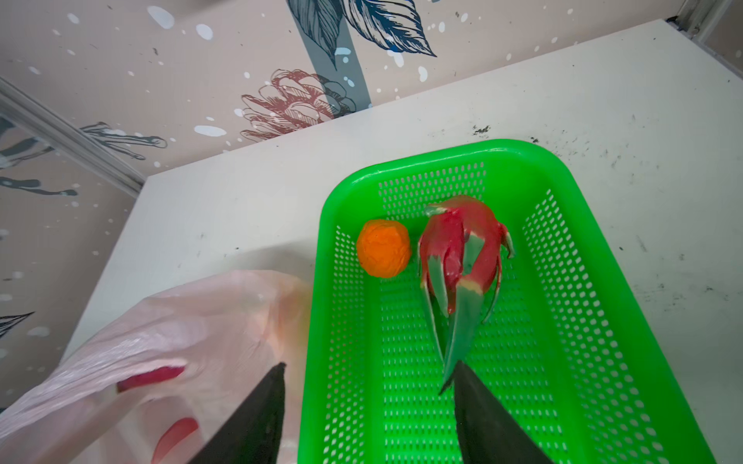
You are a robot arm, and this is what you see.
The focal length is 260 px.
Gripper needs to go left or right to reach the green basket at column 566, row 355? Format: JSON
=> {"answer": "right"}
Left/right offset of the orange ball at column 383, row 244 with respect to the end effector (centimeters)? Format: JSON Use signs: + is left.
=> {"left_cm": -1.8}
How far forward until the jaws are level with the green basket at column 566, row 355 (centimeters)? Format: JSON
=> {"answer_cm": 10.8}
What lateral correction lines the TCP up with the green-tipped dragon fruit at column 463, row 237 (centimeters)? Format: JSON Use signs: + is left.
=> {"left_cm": -9.4}
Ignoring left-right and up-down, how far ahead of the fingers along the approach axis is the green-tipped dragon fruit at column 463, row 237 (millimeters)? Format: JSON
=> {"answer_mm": 163}
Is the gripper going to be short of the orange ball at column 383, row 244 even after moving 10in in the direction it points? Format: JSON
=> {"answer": false}
